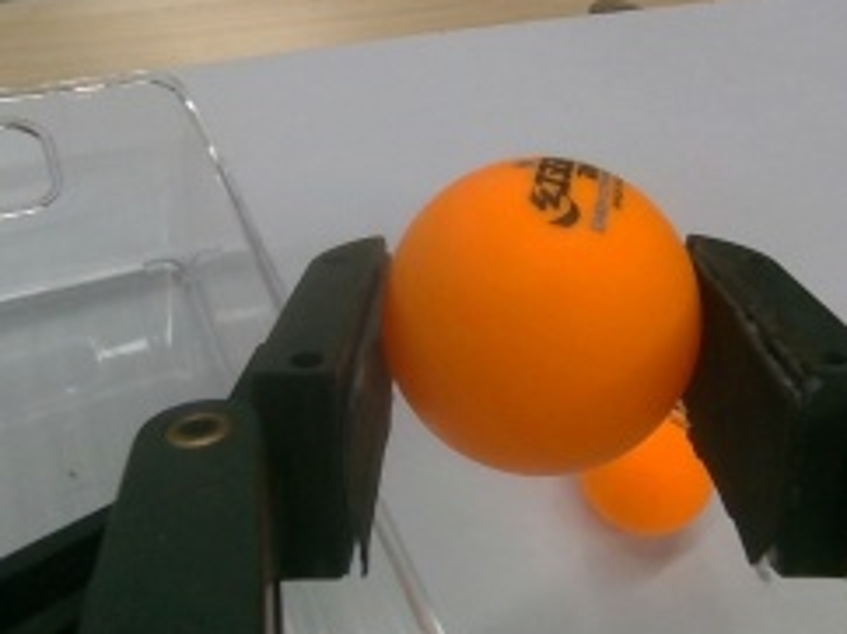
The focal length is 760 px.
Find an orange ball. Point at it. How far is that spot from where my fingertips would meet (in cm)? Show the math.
Where the fingertips would meet: at (527, 302), depth ~ 11.4 cm
Orange ball: at (540, 295), depth ~ 7.1 cm
Ahead = object depth - fingertip depth = 7.1 - 11.4 = -4.3 cm
Right of the fingertips ~ -0.2 cm
Down from the fingertips ~ -0.3 cm
Total distance = sqrt(ahead**2 + right**2 + down**2) = sqrt((-4.3)**2 + (-0.2)**2 + (-0.3)**2) = 4.3 cm
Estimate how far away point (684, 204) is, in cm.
34.1
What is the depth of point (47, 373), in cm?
22.6
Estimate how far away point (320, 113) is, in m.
0.333
